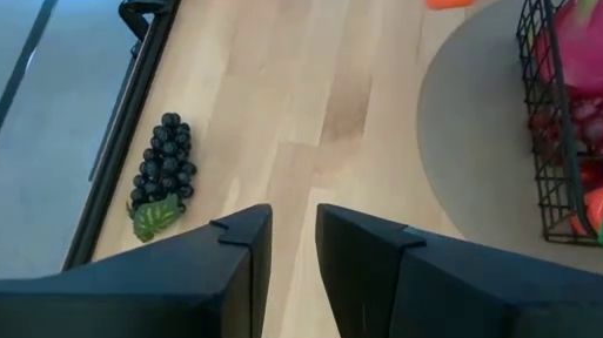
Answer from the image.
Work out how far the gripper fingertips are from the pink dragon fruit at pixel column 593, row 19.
That's about 39.4 centimeters.
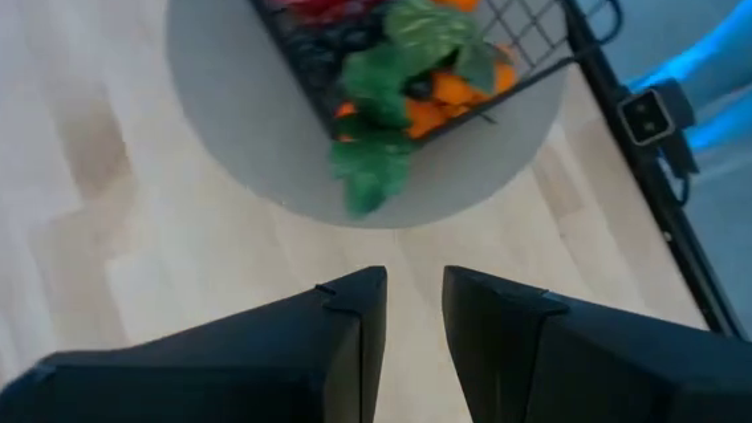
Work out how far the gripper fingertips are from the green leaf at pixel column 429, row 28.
That's about 21.3 centimeters.
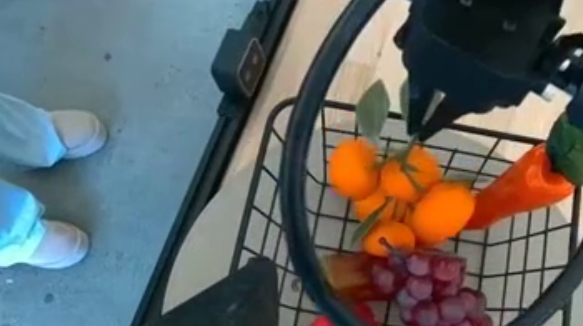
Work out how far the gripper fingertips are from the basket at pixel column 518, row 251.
That's about 39.6 centimeters.
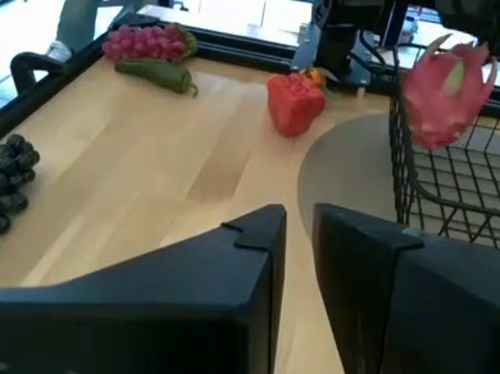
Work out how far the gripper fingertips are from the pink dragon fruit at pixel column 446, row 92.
That's about 39.1 centimeters.
